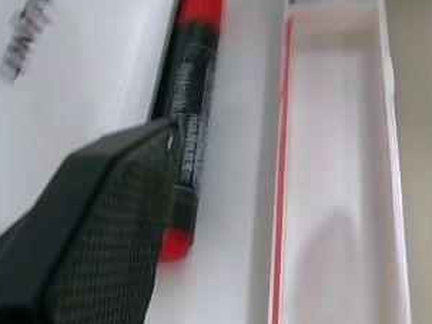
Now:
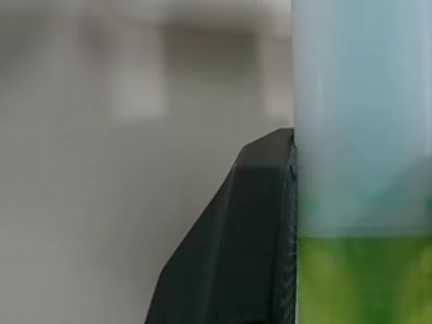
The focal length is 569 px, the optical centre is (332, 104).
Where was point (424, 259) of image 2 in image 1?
out of view
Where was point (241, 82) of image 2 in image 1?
out of view
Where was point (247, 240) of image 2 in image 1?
on the gripper
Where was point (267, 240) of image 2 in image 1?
on the gripper
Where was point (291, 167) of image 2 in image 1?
on the gripper
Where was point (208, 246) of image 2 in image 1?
on the gripper
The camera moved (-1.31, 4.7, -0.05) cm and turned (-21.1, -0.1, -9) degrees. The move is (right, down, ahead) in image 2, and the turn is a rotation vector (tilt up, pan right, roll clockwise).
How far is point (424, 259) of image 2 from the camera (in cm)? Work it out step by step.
In image 1: out of view, so can't triangulate
Depth by eye ≈ 8.7 cm
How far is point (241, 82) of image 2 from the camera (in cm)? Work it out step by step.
In image 1: out of view, so can't triangulate
Depth by eye ≈ 15.4 cm
